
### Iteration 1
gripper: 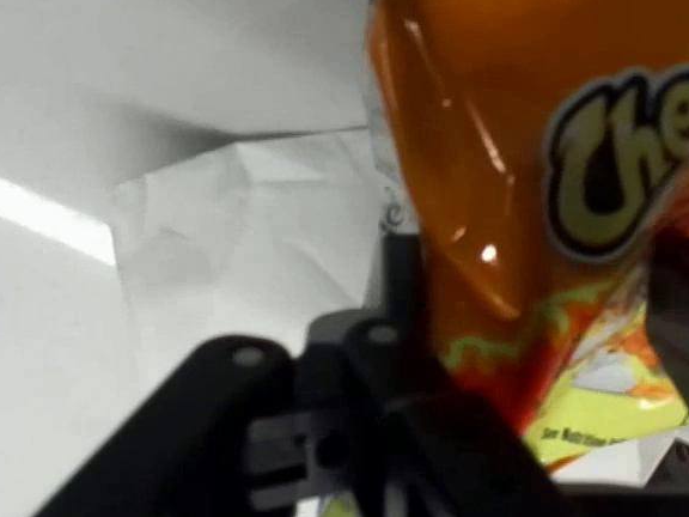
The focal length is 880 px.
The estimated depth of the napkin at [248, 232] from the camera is eight inches.
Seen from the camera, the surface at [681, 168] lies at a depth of six inches.
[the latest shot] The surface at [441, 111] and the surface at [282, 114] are three inches apart.

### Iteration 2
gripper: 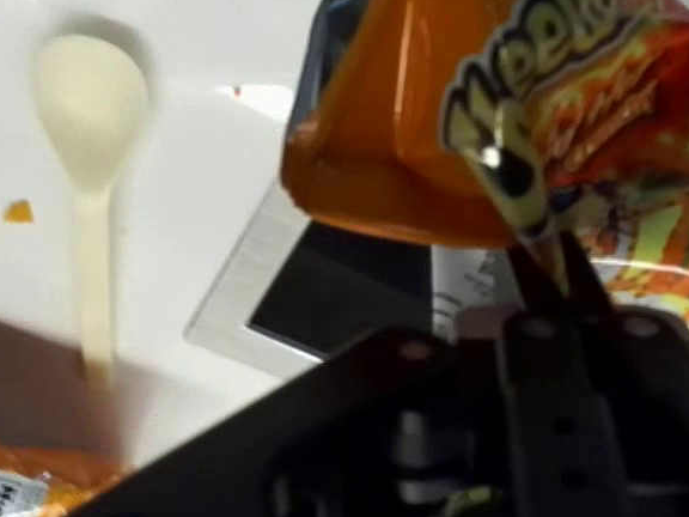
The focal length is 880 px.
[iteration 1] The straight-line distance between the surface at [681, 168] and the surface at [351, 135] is three inches.
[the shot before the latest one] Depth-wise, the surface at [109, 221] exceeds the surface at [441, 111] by three inches.
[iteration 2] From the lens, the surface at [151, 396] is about fourteen inches away.
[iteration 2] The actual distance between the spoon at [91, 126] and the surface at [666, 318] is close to eight inches.
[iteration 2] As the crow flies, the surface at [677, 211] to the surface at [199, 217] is eight inches.
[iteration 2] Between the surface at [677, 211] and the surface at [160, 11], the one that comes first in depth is the surface at [677, 211].
